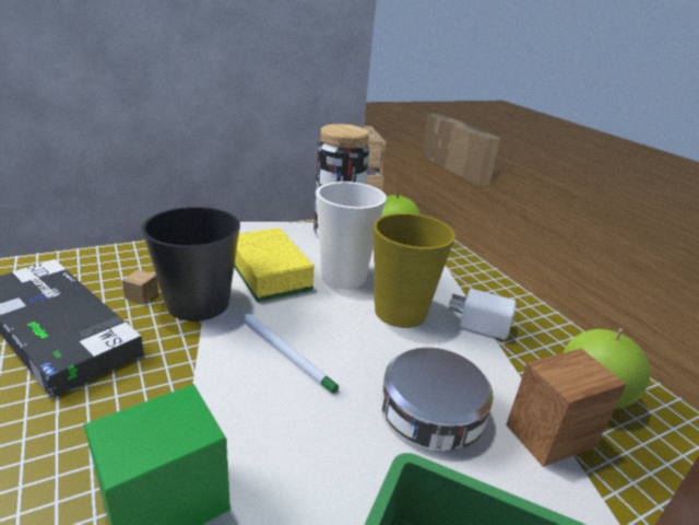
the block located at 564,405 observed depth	332 millimetres
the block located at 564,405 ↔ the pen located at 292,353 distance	221 millimetres
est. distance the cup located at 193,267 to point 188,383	101 millimetres
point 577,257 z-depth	2399 millimetres
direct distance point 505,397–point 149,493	288 millimetres
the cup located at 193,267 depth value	435 millimetres
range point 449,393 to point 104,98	619 millimetres
